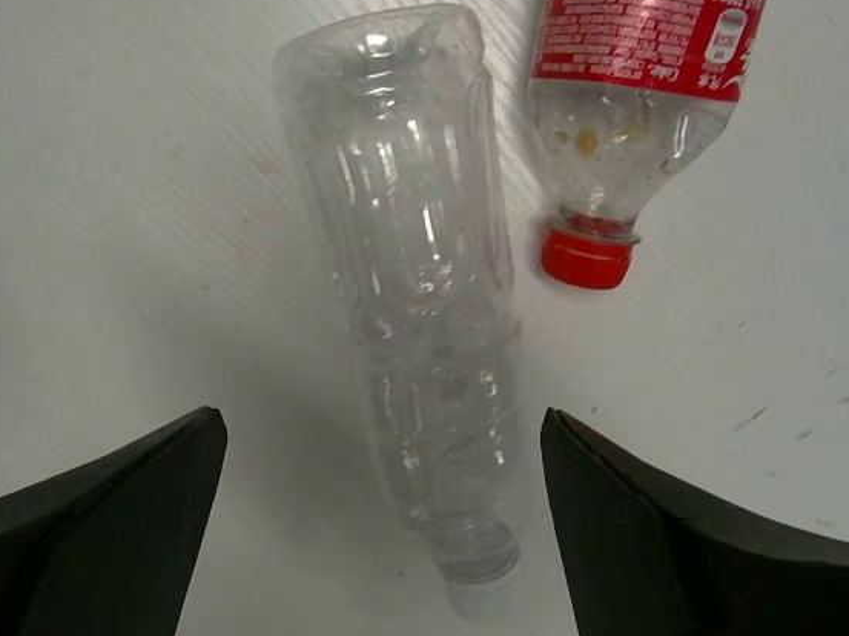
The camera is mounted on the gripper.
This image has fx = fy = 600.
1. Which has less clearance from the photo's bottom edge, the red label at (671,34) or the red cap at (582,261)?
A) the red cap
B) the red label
A
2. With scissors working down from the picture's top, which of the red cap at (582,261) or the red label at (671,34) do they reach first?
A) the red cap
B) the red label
B
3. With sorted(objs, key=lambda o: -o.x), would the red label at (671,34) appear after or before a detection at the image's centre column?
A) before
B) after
A
